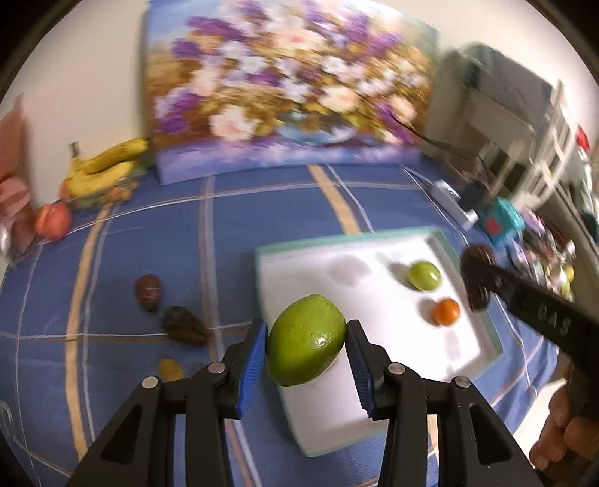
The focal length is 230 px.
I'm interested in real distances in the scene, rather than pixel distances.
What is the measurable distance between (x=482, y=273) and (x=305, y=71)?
405 mm

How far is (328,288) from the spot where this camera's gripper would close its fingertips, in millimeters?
150

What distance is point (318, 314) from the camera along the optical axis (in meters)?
0.11

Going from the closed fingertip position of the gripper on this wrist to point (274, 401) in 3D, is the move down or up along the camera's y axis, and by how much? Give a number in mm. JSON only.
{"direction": "down", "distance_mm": 102}

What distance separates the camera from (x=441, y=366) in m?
0.23

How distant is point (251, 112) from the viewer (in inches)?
13.09

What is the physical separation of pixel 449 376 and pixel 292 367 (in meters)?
0.24

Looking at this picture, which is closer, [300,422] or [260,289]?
[300,422]

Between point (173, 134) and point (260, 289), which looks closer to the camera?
point (260, 289)

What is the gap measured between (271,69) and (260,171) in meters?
0.20

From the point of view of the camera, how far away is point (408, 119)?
0.41 m

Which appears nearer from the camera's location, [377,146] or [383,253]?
[383,253]

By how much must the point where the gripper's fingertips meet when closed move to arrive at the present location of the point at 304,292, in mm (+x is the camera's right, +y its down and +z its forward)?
(2, 0, 140)

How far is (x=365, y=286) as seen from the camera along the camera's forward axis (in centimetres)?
28.5

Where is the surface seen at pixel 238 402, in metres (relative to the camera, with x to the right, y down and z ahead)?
(-0.021, 0.044, 0.062)

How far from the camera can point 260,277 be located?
0.823 ft

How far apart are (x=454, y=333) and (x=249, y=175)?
0.42 metres

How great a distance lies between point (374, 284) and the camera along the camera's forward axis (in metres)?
0.29

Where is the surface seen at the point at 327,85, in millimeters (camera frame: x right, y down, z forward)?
(45, -326, 327)

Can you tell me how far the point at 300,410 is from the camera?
0.19m

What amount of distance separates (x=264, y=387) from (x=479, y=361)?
28.7cm

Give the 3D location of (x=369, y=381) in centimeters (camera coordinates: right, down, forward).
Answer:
(2.3, 4.1, 6.9)

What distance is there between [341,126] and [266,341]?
0.43 m

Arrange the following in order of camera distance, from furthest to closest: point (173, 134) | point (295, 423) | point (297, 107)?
point (297, 107)
point (173, 134)
point (295, 423)

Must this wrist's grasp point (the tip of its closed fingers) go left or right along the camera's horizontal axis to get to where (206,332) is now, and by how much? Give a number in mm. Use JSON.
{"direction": "left", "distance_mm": 101}

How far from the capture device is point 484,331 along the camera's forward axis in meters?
0.25

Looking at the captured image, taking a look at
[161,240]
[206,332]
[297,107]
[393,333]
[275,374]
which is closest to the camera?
[275,374]
